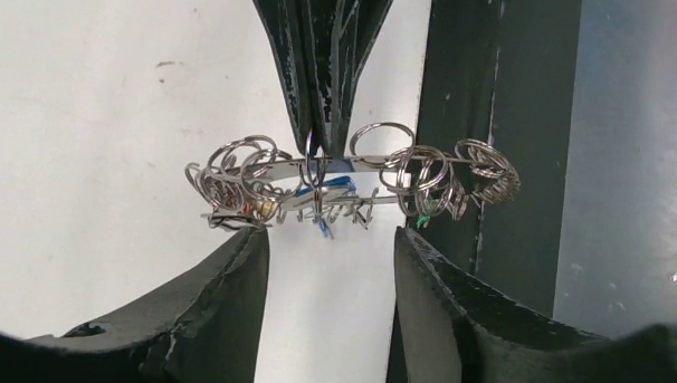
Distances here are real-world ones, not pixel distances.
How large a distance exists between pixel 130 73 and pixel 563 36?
1.265 ft

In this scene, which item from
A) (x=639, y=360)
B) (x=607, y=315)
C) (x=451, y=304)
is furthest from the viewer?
(x=607, y=315)

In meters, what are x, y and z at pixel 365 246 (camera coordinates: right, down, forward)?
(0.023, 0.046, 0.411)

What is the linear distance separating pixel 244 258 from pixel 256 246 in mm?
13

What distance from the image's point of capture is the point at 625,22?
0.414 m

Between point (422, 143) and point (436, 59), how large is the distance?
7.5 cm

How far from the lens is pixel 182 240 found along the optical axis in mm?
421

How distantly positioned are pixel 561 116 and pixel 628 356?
413mm

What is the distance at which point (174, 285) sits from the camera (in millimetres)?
98

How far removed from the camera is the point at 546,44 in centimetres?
41.4

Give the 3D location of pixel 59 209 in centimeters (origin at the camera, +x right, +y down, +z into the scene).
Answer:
(-25.0, 1.6, 43.1)

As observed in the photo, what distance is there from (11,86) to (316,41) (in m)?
0.431

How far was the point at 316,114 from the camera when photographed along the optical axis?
0.149 m

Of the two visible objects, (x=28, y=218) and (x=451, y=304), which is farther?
(x=28, y=218)

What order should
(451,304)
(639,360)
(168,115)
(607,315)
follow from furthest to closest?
(168,115)
(607,315)
(451,304)
(639,360)

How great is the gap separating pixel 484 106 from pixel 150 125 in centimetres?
29.4

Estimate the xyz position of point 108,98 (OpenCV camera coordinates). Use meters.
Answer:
(-0.209, -0.084, 0.436)

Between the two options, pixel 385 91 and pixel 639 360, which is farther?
pixel 385 91

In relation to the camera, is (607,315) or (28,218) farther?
(28,218)

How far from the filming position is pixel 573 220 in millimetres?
403

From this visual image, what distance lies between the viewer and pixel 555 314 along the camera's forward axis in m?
0.396

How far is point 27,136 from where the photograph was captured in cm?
43.8

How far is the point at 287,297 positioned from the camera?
411mm
